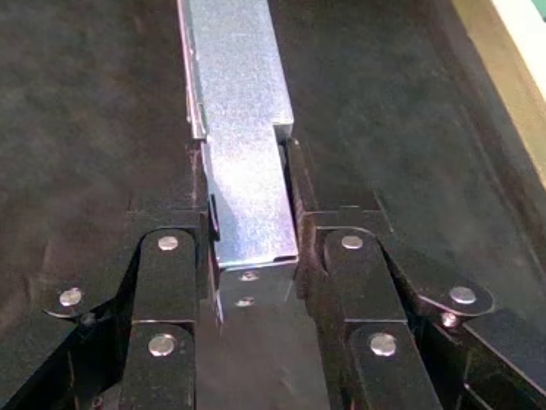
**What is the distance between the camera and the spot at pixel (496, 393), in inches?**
4.0 in

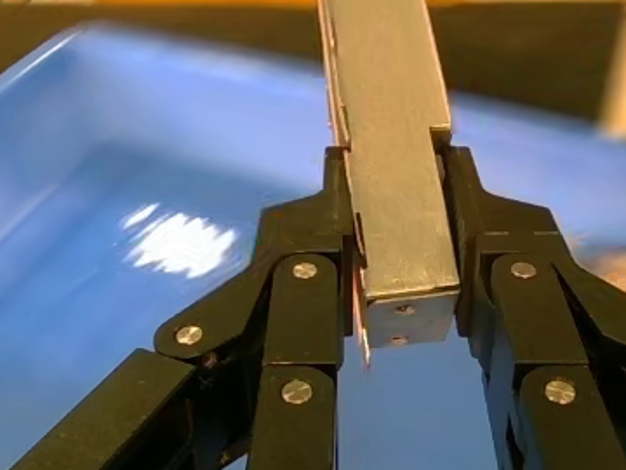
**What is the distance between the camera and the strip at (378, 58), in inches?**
6.6 in

